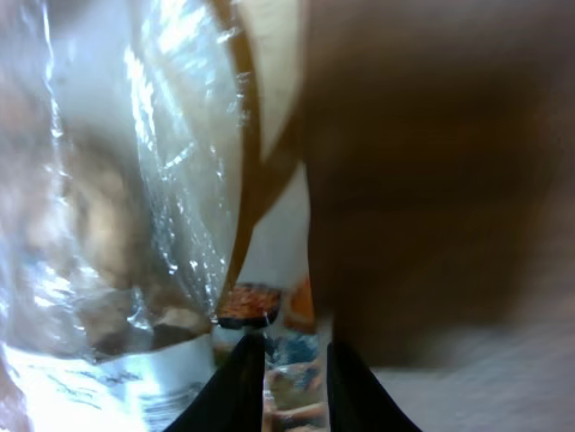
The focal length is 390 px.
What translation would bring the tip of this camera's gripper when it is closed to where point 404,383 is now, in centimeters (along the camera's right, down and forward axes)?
(2.7, 0.8, 0.2)

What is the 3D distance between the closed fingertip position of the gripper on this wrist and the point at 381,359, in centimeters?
2.1

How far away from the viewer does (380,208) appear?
8.6 centimetres

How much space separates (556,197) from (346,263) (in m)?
0.04

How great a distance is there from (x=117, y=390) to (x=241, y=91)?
91 millimetres

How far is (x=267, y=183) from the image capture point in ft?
0.30

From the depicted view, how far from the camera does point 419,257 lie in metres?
0.09

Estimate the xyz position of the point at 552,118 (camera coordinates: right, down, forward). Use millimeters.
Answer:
(50, -19, 71)

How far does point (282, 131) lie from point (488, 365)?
2.87 inches

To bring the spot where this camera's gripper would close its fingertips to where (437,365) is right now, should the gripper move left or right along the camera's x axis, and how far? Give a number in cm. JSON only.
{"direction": "right", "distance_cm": 3.4}

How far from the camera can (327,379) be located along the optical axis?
0.10 metres

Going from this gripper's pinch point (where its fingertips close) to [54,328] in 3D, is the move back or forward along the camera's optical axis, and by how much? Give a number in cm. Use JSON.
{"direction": "forward", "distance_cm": 2.0}

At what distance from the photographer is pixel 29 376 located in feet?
0.40

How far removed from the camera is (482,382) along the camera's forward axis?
0.09 meters

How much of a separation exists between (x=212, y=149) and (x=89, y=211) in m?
0.04

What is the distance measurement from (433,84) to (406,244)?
0.03 metres

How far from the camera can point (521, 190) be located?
0.08 meters

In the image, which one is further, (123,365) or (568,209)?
(123,365)

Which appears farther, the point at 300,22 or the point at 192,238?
the point at 192,238

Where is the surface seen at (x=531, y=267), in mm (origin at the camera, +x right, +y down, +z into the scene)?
(52, 11, 80)

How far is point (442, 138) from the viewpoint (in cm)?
7.8

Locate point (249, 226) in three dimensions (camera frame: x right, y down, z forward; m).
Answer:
(-0.009, 0.002, 0.093)

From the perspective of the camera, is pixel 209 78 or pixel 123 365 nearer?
pixel 209 78

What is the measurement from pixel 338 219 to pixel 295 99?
2.8 centimetres

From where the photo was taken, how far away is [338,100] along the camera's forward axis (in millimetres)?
81
